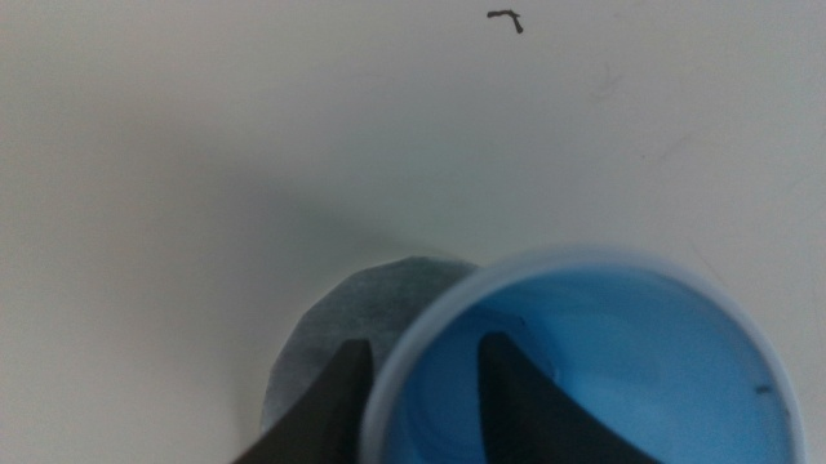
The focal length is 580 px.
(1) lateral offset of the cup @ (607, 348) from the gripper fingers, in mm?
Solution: right 54
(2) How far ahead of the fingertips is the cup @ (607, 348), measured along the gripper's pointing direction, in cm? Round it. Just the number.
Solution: 5
